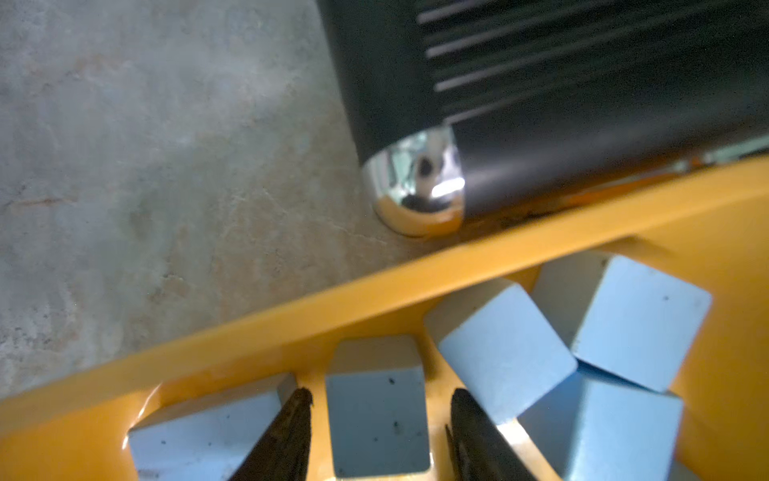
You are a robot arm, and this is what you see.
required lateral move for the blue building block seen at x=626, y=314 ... right
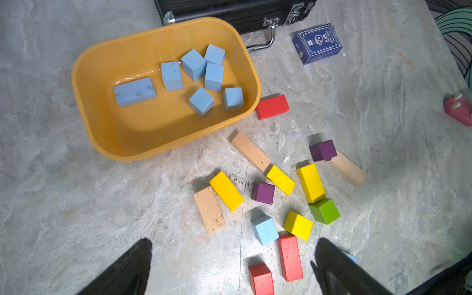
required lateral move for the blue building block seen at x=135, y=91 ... left
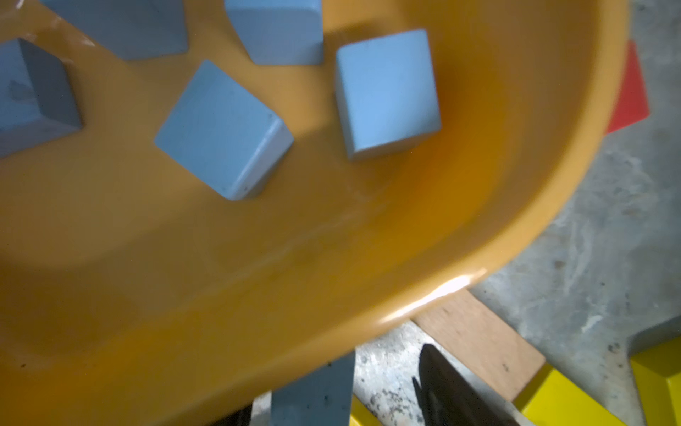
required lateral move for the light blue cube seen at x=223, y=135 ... left
